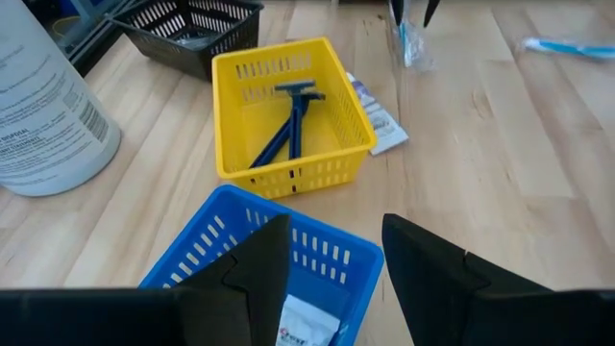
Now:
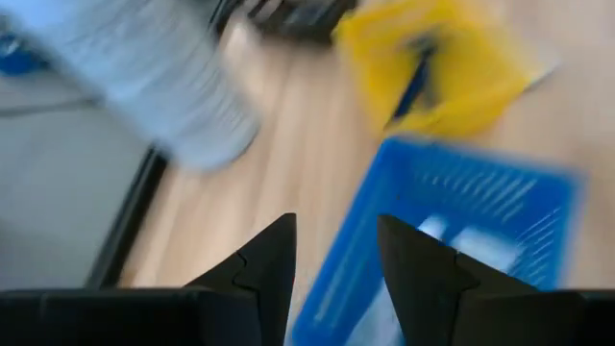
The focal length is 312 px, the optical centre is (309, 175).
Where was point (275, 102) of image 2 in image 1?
[144, 127]
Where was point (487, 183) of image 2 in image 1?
[311, 244]
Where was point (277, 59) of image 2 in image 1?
[160, 82]
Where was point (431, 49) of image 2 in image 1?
[305, 102]
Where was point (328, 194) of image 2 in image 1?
[169, 236]
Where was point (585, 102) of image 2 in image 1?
[422, 173]
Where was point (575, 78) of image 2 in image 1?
[419, 150]
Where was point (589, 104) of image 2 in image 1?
[425, 175]
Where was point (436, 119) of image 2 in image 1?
[278, 172]
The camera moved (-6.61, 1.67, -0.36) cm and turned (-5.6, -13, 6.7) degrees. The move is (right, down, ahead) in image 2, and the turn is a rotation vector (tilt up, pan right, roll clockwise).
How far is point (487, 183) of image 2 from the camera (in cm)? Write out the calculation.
In image 1: (311, 244)
Lens distortion: small
With the camera's turn undone = (311, 244) rotated by (5.6, 13, -6.7) degrees = (389, 209)
Shift in x = 389 − 487 = -98 px
Pixels from centre = 389 − 309 = 80 px
Depth = (focal length × move right − pixels from centre × move ahead) / shift = (312 × (-6.61) − 80 × (-0.36)) / (-98) = (-2062.32 − (-28.8)) / (-98) = -2033.52 / (-98) = 20.8 cm
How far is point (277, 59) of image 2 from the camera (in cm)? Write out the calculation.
In image 1: (160, 82)
Lens distortion: small
With the camera's turn undone = (160, 82) rotated by (5.6, 13, -6.7) degrees = (226, 70)
Shift in x = 226 − 277 = -51 px
Pixels from centre = 226 − 309 = -83 px
Depth = (focal length × move right − pixels from centre × move ahead) / shift = (312 × (-6.61) − (-83) × (-0.36)) / (-51) = (-2062.32 − 29.88) / (-51) = -2092.2 / (-51) = 41.0 cm
